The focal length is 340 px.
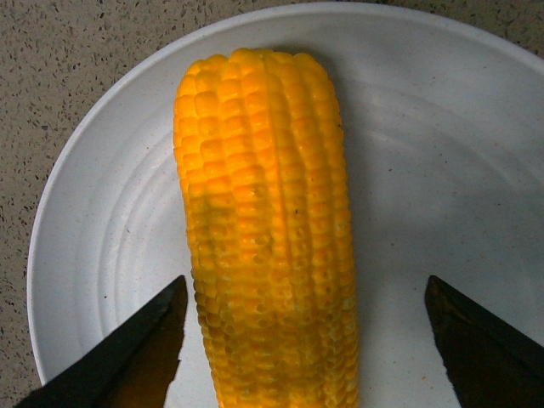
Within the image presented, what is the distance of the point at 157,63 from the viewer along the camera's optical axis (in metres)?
0.105

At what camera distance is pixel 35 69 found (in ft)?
0.512

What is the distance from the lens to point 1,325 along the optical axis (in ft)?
0.611

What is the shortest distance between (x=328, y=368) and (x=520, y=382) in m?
0.045

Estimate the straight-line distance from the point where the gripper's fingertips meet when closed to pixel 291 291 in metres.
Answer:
0.014

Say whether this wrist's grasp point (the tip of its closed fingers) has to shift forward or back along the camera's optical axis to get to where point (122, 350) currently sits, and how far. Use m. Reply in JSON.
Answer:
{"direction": "back", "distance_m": 0.031}

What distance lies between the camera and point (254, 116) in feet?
0.270

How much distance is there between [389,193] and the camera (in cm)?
11.8

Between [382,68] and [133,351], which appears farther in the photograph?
[382,68]

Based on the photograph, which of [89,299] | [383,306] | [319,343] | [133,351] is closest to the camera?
[133,351]

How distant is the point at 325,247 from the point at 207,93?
0.049 metres

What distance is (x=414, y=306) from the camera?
12.2 cm

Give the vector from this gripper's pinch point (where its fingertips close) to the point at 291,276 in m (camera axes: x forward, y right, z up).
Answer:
(-0.015, -0.003, 0.005)

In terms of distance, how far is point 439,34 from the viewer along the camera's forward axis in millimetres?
87

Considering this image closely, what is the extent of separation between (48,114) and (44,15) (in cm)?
4.3

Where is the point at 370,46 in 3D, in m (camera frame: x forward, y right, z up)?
(0.096, 0.028, 0.046)

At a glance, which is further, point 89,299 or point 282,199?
point 89,299

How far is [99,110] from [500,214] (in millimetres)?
138

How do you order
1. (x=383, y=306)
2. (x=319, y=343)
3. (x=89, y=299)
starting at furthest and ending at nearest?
(x=89, y=299), (x=383, y=306), (x=319, y=343)

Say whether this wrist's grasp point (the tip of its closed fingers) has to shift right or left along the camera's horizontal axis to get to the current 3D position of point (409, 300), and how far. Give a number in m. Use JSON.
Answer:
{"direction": "right", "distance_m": 0.042}

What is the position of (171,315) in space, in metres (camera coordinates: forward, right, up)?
(0.086, -0.026, -0.027)

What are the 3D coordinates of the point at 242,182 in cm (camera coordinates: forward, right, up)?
(8.4, -0.7, 0.6)

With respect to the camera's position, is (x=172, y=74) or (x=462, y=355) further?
(x=172, y=74)

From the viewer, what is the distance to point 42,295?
13.8cm

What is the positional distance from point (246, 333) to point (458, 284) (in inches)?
3.04

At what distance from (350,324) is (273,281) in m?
0.030

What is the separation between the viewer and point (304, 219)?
0.085 meters
